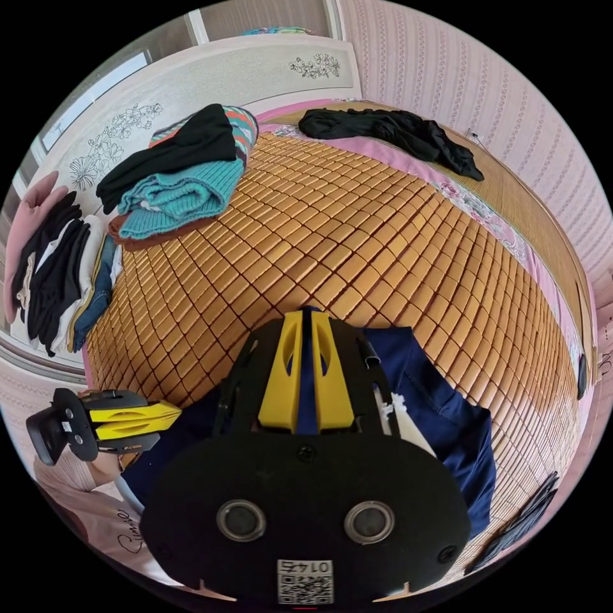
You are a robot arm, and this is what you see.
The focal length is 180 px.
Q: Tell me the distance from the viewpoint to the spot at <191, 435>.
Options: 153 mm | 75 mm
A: 153 mm
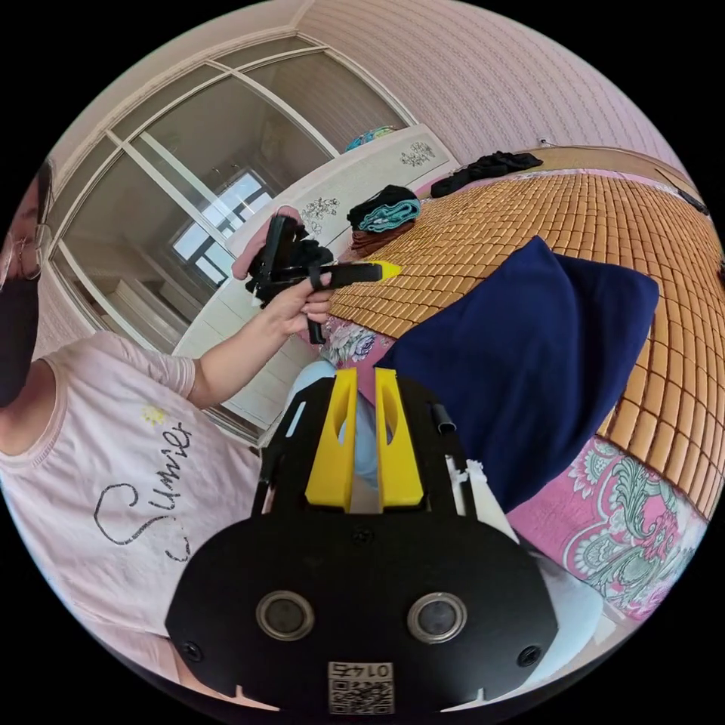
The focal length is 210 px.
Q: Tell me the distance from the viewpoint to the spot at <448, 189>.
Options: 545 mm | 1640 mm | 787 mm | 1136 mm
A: 787 mm
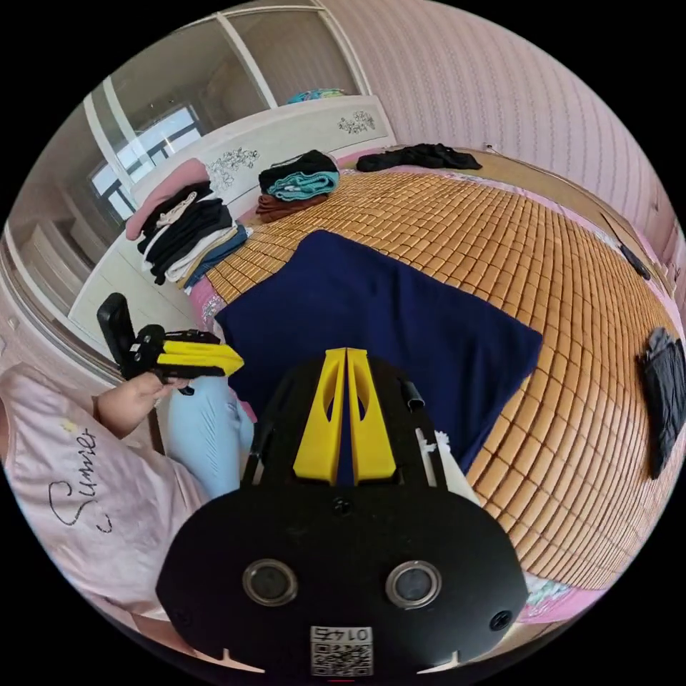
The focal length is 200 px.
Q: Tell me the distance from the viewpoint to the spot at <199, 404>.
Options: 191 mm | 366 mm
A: 366 mm
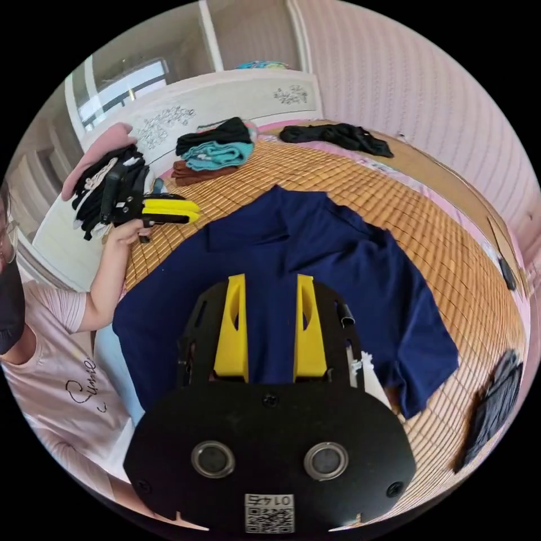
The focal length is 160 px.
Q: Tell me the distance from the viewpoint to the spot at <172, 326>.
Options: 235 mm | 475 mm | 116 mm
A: 235 mm
